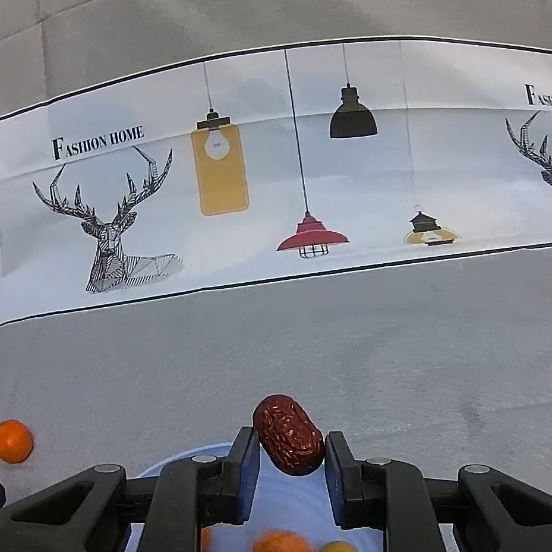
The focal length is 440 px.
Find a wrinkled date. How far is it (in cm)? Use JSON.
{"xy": [292, 440], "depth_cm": 13.8}
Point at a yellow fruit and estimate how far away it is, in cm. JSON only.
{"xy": [338, 550], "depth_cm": 22.5}
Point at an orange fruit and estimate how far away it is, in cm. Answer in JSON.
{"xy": [11, 440], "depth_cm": 30.3}
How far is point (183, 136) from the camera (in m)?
0.491
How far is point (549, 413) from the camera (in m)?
0.291
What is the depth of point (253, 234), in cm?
51.0
